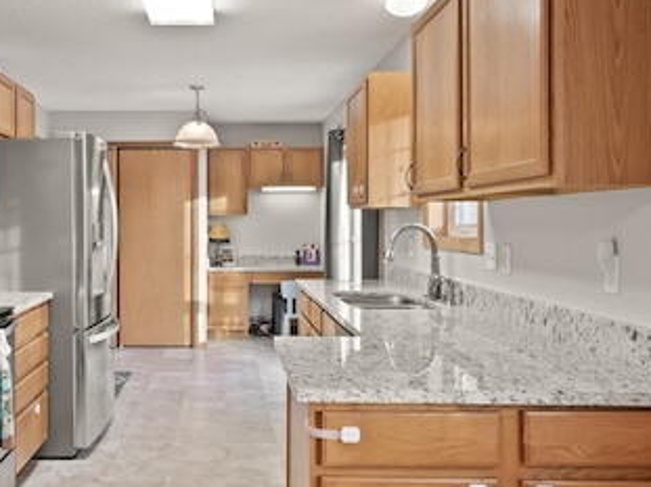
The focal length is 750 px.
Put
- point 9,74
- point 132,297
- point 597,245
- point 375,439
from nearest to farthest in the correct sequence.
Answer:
1. point 375,439
2. point 597,245
3. point 9,74
4. point 132,297

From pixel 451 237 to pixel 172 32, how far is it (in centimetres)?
201

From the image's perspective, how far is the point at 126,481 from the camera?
3.57 meters

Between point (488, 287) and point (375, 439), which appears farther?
point (488, 287)

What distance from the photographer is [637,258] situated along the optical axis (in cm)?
208

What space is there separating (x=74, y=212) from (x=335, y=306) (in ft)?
4.81

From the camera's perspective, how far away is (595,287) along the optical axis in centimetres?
230

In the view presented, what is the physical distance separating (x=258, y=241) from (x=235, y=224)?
0.32 m

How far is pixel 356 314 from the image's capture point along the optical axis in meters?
3.19

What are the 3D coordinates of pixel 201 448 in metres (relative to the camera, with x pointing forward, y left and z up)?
(4.13, 0.69, -1.14)

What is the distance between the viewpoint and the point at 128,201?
7.38 metres

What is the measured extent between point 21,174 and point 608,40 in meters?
2.98

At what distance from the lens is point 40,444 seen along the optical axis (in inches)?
147

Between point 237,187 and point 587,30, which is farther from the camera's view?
point 237,187

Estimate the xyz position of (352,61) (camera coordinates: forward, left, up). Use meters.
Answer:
(5.30, -0.17, 1.27)

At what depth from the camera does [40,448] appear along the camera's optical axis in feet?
12.5

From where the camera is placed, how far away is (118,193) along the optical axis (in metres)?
7.33

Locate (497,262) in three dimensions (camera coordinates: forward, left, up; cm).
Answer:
(317, -67, -7)

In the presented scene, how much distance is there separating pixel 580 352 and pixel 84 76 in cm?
446

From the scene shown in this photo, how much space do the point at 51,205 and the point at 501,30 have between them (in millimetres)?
2588

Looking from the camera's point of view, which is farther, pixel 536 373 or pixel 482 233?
pixel 482 233

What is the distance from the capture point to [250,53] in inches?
195

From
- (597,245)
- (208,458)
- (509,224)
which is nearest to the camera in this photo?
(597,245)
